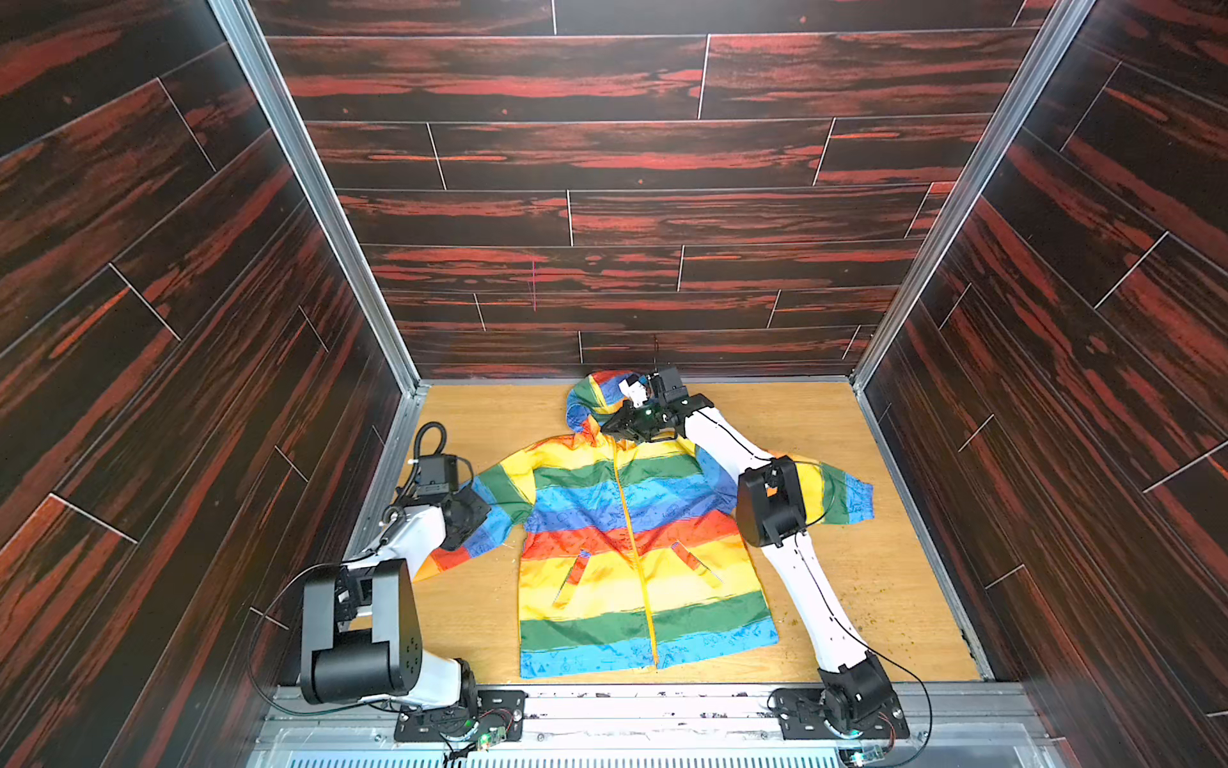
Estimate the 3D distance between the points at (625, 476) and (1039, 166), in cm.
87.6
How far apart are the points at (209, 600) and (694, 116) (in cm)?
103.0
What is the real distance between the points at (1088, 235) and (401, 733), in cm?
124.1
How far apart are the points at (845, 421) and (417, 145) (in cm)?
106.4
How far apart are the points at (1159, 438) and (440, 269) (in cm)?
116.2
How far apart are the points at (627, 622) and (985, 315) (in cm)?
84.4
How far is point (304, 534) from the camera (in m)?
0.87
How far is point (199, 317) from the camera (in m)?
0.63
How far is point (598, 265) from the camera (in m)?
0.98
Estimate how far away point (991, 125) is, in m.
0.79
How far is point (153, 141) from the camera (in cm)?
57.2
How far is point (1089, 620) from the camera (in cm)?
66.3
